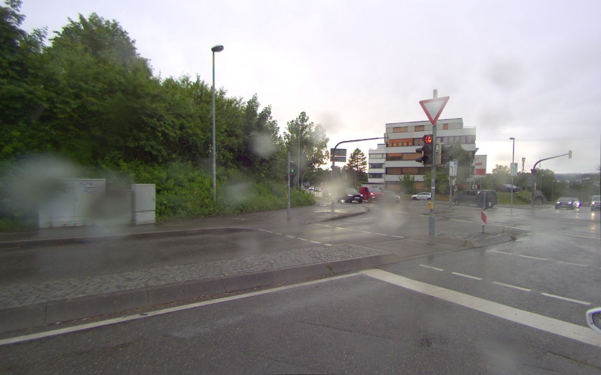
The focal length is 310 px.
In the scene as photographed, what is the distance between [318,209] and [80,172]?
1211 cm

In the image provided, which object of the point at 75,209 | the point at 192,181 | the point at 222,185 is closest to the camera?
the point at 75,209

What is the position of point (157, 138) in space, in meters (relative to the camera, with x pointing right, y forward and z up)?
(-7.21, 15.26, 2.43)

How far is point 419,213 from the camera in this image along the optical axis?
19441mm

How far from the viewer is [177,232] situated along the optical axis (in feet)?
32.6

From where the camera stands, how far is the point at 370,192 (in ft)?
120

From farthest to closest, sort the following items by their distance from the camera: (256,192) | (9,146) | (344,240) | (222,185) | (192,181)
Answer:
(256,192) > (222,185) > (192,181) > (9,146) > (344,240)

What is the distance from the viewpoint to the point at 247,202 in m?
17.7

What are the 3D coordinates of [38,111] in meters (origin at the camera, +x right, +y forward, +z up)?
(-10.35, 12.05, 2.97)

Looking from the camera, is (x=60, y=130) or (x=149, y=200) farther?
(x=60, y=130)

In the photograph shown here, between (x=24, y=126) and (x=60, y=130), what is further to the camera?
(x=60, y=130)

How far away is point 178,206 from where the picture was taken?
44.1 ft

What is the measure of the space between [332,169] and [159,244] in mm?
19498

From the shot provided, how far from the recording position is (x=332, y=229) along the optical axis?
11.4 metres

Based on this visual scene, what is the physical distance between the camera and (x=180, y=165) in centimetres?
1781

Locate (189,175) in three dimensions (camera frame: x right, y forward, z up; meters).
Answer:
(-6.01, 16.37, 0.73)

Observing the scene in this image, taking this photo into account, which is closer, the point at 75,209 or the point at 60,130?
the point at 75,209

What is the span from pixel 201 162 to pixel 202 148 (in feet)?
2.85

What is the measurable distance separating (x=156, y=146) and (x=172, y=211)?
347 centimetres

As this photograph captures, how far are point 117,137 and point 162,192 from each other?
317 cm

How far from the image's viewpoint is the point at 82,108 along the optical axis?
42.0ft

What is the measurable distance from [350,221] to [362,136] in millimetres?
17530

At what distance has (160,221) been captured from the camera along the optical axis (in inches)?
486
